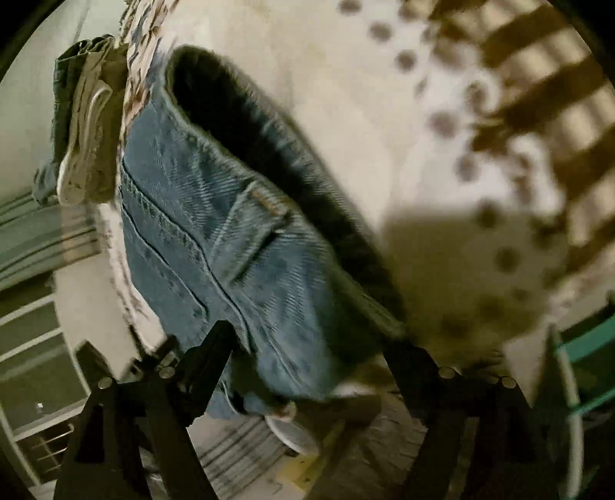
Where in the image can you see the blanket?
(365, 115)

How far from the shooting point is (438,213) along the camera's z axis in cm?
9.5

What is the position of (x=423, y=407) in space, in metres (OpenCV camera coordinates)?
(0.039, 0.049, 0.060)

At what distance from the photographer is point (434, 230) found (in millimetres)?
99

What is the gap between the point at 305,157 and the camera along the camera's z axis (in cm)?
12.4

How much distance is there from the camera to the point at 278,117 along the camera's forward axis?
0.404 feet

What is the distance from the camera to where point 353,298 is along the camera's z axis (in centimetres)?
9.8

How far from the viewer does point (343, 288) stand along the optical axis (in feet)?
0.320

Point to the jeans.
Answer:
[215,238]

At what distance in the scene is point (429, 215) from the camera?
98 mm

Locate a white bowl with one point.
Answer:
(292, 435)

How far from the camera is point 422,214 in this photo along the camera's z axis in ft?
0.329
